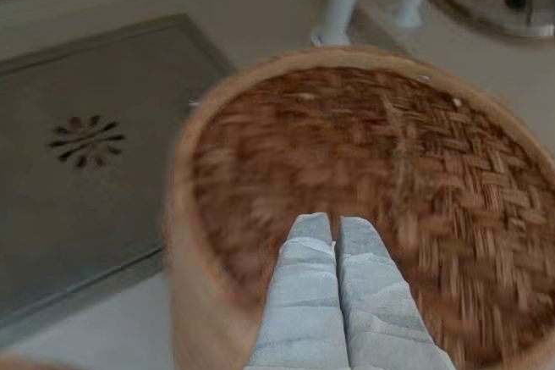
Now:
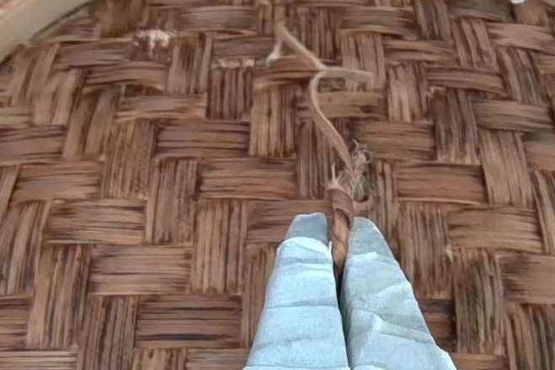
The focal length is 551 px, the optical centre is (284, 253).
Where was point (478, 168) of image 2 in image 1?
[442, 159]
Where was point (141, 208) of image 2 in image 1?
[307, 157]
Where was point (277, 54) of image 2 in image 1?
[358, 110]
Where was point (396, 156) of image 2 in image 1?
[409, 152]
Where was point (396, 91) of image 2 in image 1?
[409, 128]
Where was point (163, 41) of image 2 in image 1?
[309, 98]
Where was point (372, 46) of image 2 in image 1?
[398, 112]
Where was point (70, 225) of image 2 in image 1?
[278, 159]
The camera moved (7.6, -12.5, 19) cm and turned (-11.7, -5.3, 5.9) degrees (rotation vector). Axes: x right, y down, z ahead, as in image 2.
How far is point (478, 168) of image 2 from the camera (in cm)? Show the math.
Match in image 1: (442, 159)
Lens distortion: small
With the camera's turn undone = (442, 159) rotated by (11.7, 5.3, -5.9) degrees = (493, 12)
Parallax in y = 12 − 168 = -156 px
Pixels from centre = 12 − 253 = -241 px
Depth = (focal length × move down − pixels from centre × move ahead) ÷ parallax = (551 × (-12.5) − (-241) × 19) ÷ (-156) = (-6887.5 − (-4579)) ÷ (-156) = -2308.5 ÷ (-156) = 14.8 cm
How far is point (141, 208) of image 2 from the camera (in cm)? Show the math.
Match in image 1: (307, 157)
Lens distortion: small
With the camera's turn undone = (307, 157) rotated by (11.7, 5.3, -5.9) degrees = (345, 29)
Parallax in x = 345 − 141 = 204 px
Pixels from centre = 345 − 284 = 61 px
Depth = (focal length × move right − pixels from centre × move ahead) ÷ parallax = (551 × 7.6 − 61 × 19) ÷ 204 = (4187.6 − 1159) ÷ 204 = 3028.6 ÷ 204 = 14.8 cm
